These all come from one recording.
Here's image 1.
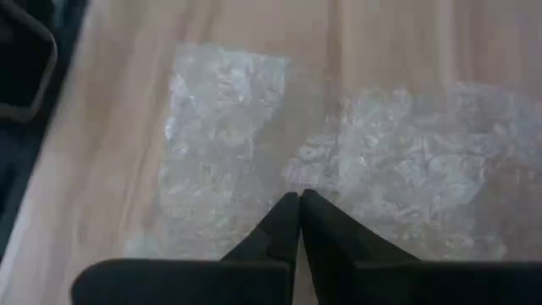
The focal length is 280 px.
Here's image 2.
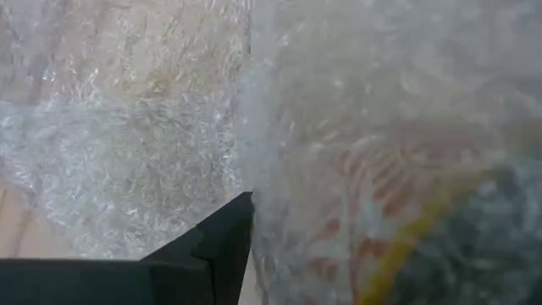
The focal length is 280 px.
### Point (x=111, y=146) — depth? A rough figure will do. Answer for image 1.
Around 5 in.

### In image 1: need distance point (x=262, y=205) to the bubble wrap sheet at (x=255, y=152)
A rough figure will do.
Just about 1 in.

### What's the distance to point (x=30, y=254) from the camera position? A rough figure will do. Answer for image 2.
It's roughly 5 in from the lens.

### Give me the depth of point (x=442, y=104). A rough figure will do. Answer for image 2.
Maybe 5 in.

